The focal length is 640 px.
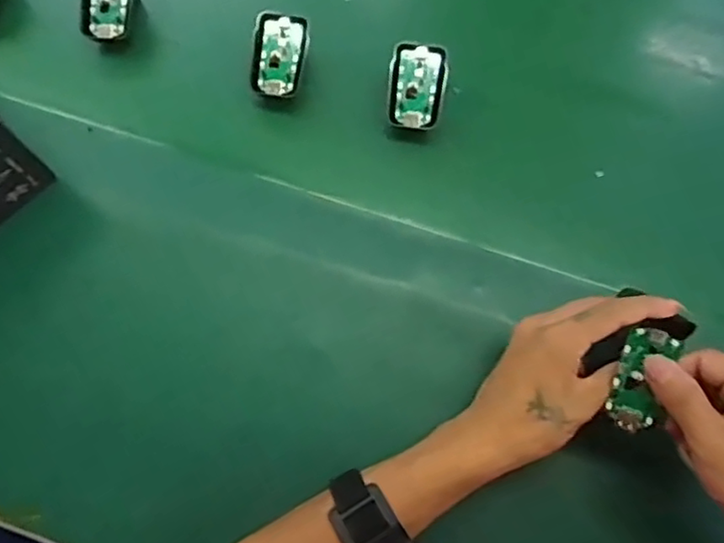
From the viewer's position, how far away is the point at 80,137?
526 millimetres

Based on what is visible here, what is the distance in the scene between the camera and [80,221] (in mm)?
526

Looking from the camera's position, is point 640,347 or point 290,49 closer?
point 640,347

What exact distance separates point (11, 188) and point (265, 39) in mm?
232

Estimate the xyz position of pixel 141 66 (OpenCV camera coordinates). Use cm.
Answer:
(-19.8, -18.4, 57.8)

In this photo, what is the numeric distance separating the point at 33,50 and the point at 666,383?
1.963 ft

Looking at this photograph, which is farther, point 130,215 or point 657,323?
point 130,215

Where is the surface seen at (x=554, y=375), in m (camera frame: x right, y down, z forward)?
(0.117, 0.064, 0.393)

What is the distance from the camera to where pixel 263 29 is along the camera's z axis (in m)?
0.54

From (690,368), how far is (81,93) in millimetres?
551

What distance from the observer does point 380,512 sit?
1.254ft

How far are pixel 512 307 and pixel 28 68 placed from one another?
48.5 centimetres

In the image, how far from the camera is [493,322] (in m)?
0.48

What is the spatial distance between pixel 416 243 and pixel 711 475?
0.799 ft

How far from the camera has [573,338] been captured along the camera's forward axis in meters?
0.39

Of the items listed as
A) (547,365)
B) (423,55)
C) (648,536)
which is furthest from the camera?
(423,55)

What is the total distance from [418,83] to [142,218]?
9.89 inches

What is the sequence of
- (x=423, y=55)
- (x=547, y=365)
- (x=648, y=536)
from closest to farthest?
(x=547, y=365), (x=648, y=536), (x=423, y=55)

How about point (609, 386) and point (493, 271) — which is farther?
point (493, 271)

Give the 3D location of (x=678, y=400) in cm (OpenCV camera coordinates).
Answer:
(18.8, 7.6, 38.3)

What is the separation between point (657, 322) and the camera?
0.40 m

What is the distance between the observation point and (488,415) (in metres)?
0.41

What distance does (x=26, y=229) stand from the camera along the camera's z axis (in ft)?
1.71
